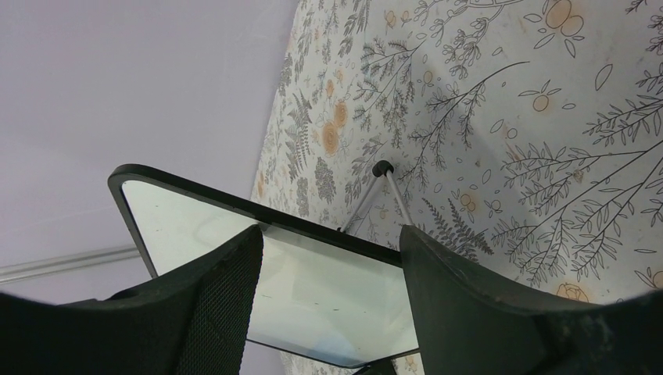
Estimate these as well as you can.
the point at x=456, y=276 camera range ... 3.5 inches
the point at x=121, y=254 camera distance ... 33.4 inches
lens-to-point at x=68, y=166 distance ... 21.9 inches
